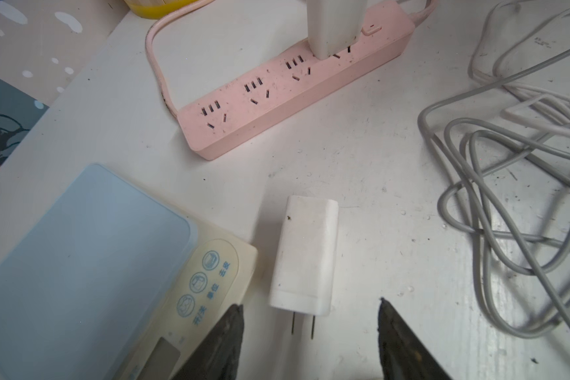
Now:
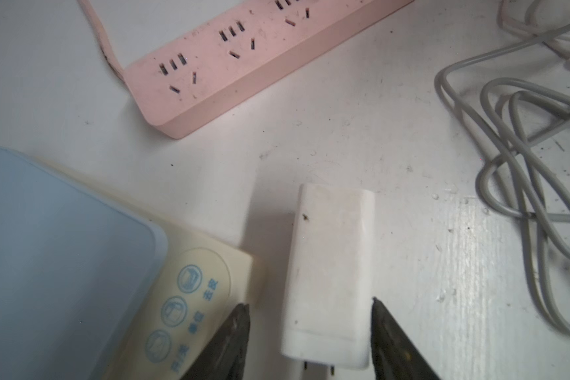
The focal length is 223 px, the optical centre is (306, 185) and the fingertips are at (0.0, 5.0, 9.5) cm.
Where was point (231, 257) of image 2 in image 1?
[240, 247]
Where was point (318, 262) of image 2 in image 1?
[295, 246]
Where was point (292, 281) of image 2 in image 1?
[278, 260]
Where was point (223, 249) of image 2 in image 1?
[236, 241]
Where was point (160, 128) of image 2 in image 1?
[198, 152]
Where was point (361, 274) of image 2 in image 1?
[324, 255]
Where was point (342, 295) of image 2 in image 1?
[310, 267]
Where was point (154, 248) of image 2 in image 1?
[189, 235]
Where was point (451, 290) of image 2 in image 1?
[410, 287]
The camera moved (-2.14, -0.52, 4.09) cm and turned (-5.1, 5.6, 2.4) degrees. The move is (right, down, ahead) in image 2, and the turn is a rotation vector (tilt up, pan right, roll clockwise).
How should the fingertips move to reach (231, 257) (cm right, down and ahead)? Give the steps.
Same point in image 1: (240, 247)
Lens distortion: small
With the camera's turn undone = (240, 247) rotated by (5.1, -5.6, -2.4) degrees = (220, 231)
Shift in y = 231 - 257 = -26 px
Pixels from centre = 231 - 185 = 46 px
Depth = (focal length * move down - pixels from centre * move ahead) / shift = (223 * (-0.52) - 46 * 4.09) / (-26) = (-115.96 - 188.14) / (-26) = -304.1 / (-26) = 11.7 cm
Right of the camera ≈ -3.9 cm
Down from the camera ≈ 3.5 cm
From the fingertips = (right, down, depth) - fingertips = (-3.9, 3.5, 11.7) - (0.0, 5.0, 9.5) = (-3.9, -1.5, 2.2) cm
Between the fingers? no
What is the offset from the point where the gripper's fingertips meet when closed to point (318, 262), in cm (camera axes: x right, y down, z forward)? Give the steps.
Same point in image 1: (295, 246)
Lens distortion: small
With the camera's turn undone = (295, 246) rotated by (5.1, -5.6, -2.4) degrees = (276, 226)
Shift in x = 276 - 318 = -42 px
Pixels from centre = 276 - 306 = -30 px
Depth = (focal length * move right - pixels from centre * move ahead) / shift = (223 * (-2.14) - (-30) * 4.09) / (-42) = (-477.22 - (-122.7)) / (-42) = -354.52 / (-42) = 8.4 cm
Right of the camera ≈ 0.5 cm
Down from the camera ≈ 2.7 cm
From the fingertips = (right, down, depth) - fingertips = (0.5, 2.7, 8.4) - (0.0, 5.0, 9.5) = (0.5, -2.3, -1.1) cm
Between the fingers? no
